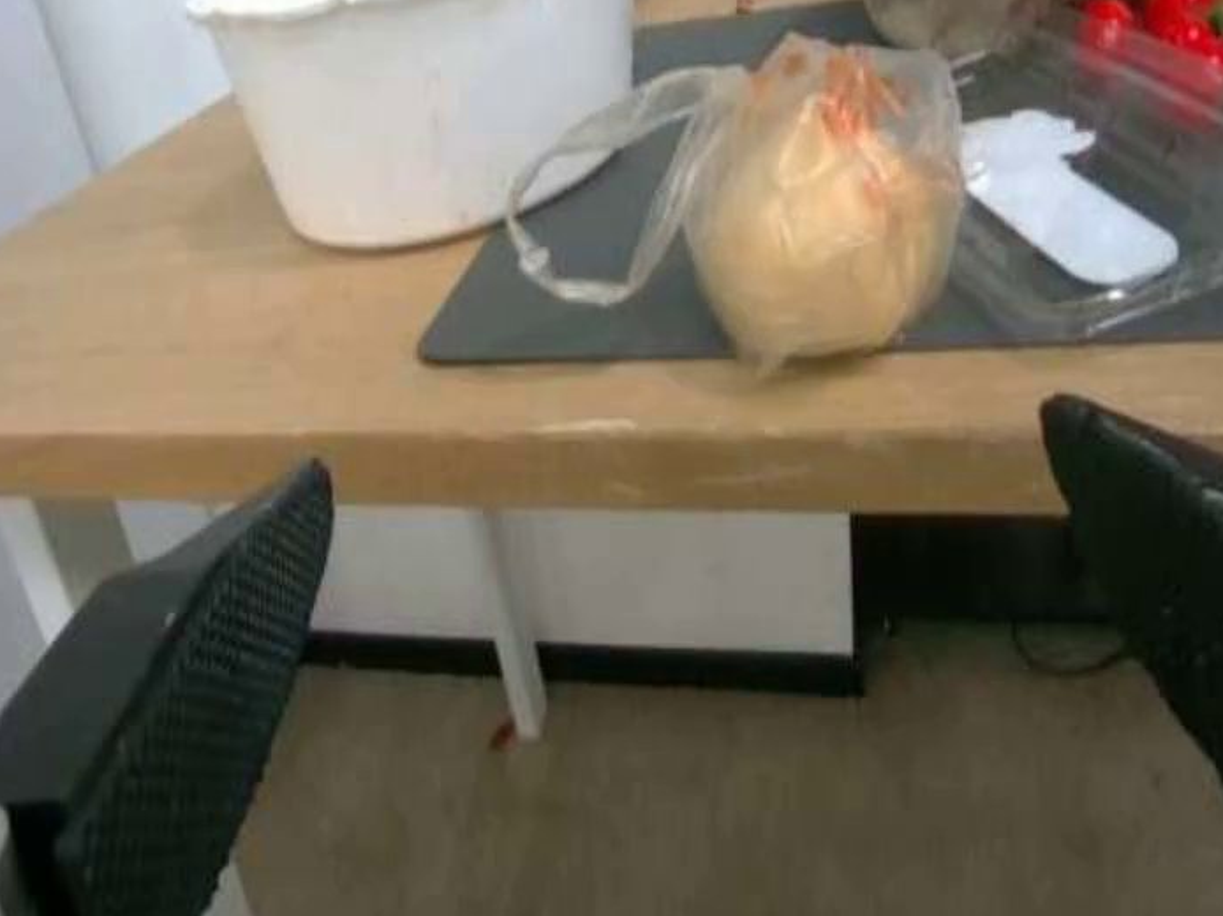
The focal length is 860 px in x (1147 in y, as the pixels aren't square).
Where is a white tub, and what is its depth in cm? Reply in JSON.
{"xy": [407, 53], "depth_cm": 34.9}
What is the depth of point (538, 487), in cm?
27.6
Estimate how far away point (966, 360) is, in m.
0.26
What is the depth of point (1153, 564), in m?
0.09
